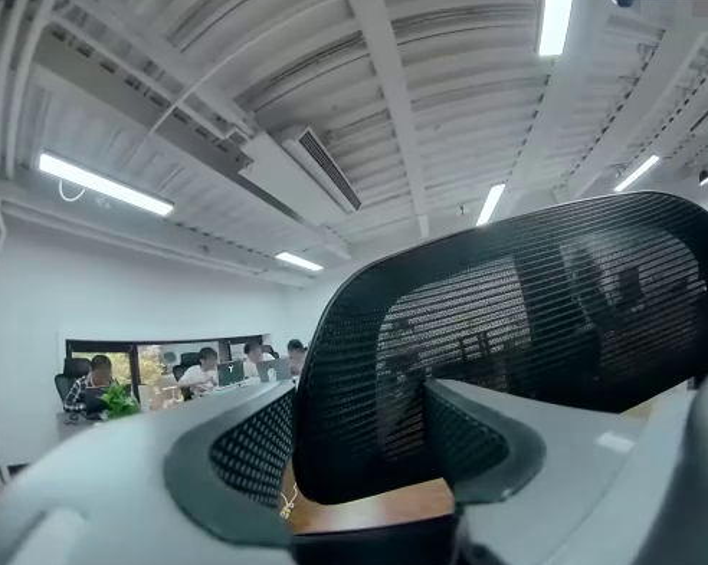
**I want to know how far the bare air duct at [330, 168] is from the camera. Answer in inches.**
77.3 inches

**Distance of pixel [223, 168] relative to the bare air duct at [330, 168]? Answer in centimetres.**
101.5 centimetres

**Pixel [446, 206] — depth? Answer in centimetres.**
358.9 centimetres

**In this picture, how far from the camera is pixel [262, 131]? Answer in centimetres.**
137.7 centimetres

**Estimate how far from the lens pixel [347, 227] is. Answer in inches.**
150.2 inches

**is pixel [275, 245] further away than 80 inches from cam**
yep

